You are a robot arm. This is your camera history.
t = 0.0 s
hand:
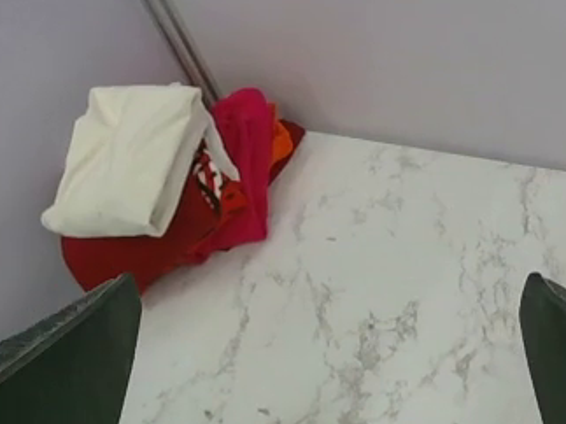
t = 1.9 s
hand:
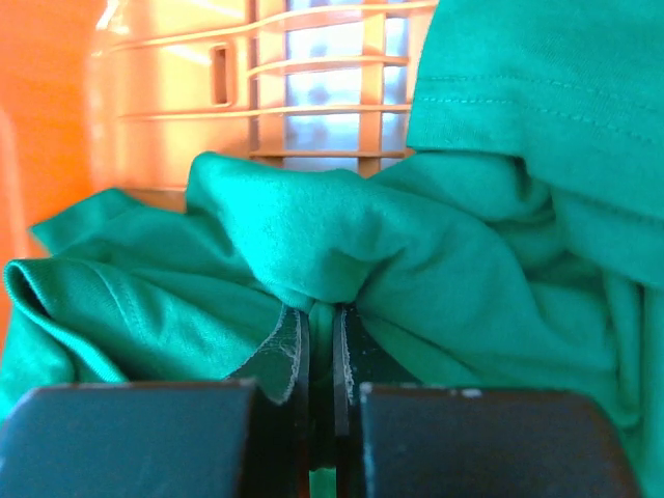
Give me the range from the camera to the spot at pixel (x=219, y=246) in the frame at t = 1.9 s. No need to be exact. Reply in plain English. The depth is 6 in.
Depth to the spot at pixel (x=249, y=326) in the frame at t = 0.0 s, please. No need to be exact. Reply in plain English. I'd say 31 in.
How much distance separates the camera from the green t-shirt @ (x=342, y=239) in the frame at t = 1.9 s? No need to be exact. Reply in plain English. Depth: 5 in.
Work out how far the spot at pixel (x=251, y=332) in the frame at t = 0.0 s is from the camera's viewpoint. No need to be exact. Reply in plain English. Roughly 31 in.
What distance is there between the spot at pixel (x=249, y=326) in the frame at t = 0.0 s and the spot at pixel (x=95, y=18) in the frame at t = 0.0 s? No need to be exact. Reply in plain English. Around 18 in, point to point.
